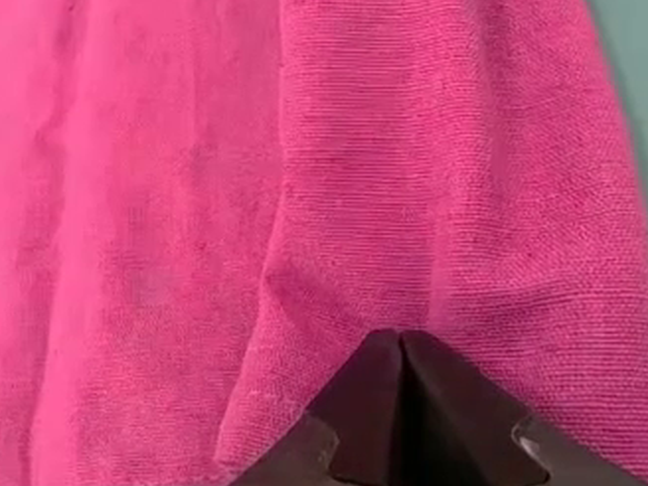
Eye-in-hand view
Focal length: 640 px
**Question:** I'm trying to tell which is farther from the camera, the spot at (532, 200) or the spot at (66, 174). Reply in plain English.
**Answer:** The spot at (66, 174), I'd say.

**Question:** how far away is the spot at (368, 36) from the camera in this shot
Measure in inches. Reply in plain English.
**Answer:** Approximately 5.1in.

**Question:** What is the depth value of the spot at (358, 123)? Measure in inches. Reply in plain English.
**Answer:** Around 4.9in.

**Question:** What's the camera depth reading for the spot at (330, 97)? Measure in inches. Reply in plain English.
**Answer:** Close to 5.0in.

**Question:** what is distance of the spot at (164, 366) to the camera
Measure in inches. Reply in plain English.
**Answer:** Maybe 5.1in.

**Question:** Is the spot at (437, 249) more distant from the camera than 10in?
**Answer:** nope

